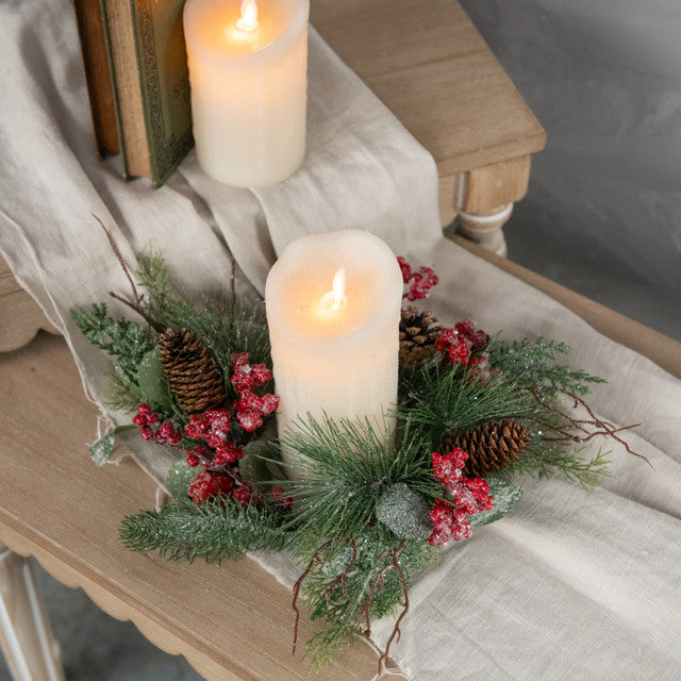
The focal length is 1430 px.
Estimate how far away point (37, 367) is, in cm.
95.9
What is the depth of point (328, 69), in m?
1.037
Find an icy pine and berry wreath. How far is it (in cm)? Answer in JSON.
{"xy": [341, 463], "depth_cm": 79.2}
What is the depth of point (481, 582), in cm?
84.2
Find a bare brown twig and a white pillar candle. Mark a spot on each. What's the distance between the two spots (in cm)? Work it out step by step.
Bare brown twig: pixel (582, 425), depth ≈ 89.7 cm
White pillar candle: pixel (335, 328), depth ≈ 75.9 cm
Gap across the image ≈ 16.5 cm
Depth gap = 89.7 − 75.9 = 13.8 cm
Total distance = √(gap across the image² + depth gap²) = √(16.5² + 13.8²) = 21.5 cm
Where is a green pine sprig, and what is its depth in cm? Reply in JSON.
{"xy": [203, 530], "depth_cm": 81.4}
